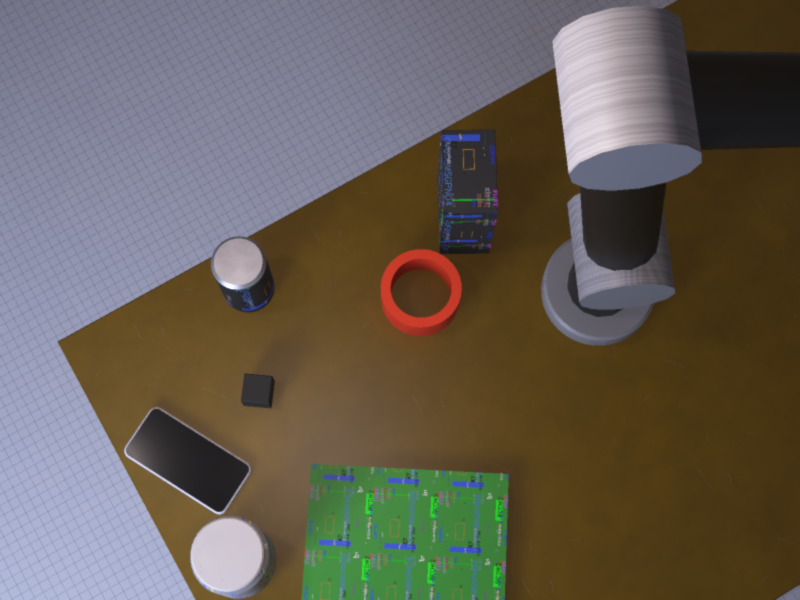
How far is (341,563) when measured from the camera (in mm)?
1621

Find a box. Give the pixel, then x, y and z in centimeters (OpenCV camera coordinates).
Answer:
(467, 191), at (7.9, -12.7, 157.4)

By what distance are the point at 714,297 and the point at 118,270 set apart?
115.3cm

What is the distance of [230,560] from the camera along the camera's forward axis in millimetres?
1511

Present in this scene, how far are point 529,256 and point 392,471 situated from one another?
1.079 ft

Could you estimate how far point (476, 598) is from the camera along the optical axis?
1610mm

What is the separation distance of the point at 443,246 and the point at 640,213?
45.4 centimetres

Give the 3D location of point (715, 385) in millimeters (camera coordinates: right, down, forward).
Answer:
(395, 107, 1689)

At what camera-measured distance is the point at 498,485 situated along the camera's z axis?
1.644 m

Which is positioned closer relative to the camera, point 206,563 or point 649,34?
point 649,34

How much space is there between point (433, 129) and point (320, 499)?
3.390ft

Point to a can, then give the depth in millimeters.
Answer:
[243, 274], 1599 millimeters

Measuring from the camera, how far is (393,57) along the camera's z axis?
8.304 ft

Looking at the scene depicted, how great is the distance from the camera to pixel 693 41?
5.929 feet

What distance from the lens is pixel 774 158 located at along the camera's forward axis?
1765mm

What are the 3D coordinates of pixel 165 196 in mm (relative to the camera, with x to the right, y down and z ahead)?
(-428, -189, 2462)

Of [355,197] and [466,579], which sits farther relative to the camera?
[355,197]

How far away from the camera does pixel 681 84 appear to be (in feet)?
3.514

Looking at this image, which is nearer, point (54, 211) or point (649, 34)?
point (649, 34)
